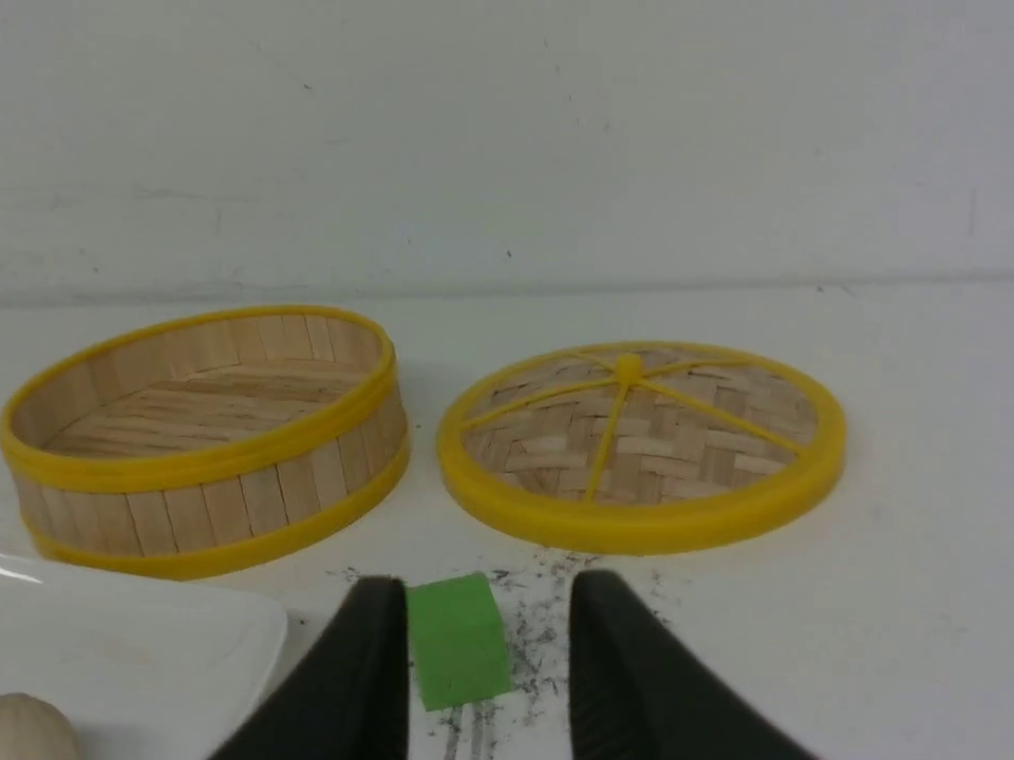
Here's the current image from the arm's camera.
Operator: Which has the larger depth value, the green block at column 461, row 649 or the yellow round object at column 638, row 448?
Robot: The yellow round object is more distant.
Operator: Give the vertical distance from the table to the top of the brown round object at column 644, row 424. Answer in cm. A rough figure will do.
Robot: Its top is 4cm up.
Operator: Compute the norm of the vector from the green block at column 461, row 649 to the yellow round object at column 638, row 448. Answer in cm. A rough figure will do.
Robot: About 17cm, straight-line.
